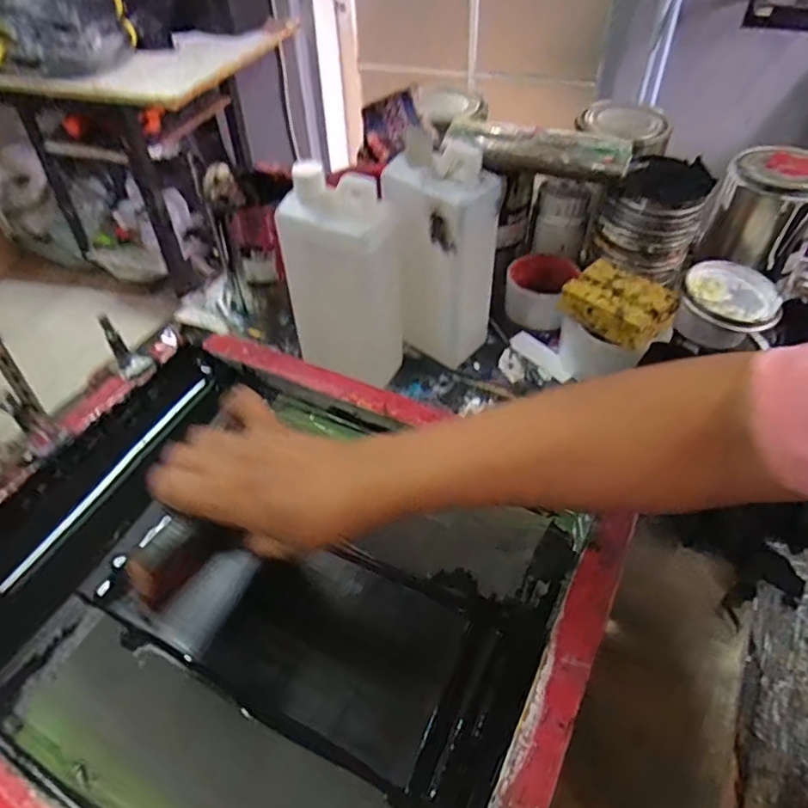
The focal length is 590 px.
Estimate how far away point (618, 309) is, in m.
0.57
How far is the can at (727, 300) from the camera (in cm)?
63.9
